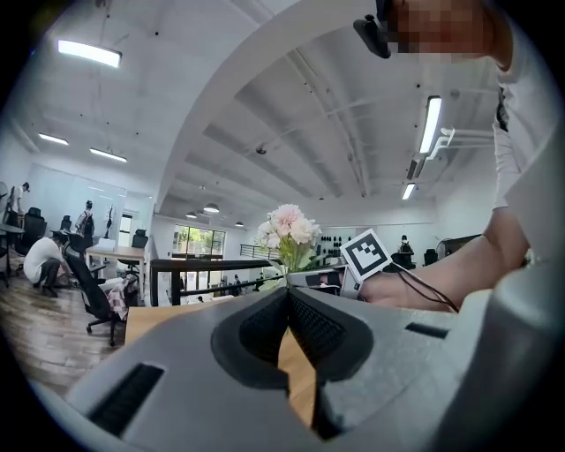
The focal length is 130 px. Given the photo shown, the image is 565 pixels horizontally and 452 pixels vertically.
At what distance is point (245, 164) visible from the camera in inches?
162.86

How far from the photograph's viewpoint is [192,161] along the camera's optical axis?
3572 millimetres

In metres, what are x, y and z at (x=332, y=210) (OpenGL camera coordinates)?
(2.295, 0.661, -6.031)

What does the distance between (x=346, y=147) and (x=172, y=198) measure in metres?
7.512

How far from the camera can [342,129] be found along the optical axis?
2.092 metres

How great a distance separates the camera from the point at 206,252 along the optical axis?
6.506 meters

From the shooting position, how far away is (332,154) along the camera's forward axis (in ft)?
10.989

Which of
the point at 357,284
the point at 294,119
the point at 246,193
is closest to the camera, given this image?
the point at 357,284

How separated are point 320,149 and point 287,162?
1.204 m

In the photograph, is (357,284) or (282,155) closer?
(357,284)

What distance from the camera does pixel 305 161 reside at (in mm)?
3556

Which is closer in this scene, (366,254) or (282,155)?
(366,254)

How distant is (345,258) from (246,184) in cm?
560.9

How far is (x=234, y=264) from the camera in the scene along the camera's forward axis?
115.0cm

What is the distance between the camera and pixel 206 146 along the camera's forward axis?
10.433ft

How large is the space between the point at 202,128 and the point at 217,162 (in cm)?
352.9

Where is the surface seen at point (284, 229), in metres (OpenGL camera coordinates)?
(0.002, -0.011, -0.258)

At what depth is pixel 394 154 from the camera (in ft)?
8.448

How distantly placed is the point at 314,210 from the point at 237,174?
3904 mm

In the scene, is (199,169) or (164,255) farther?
(164,255)

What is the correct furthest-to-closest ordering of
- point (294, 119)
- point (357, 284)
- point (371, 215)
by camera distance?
point (371, 215) → point (294, 119) → point (357, 284)

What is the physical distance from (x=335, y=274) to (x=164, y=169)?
2669mm

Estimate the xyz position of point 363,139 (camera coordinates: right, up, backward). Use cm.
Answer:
(175.8, 189.2, -238.5)
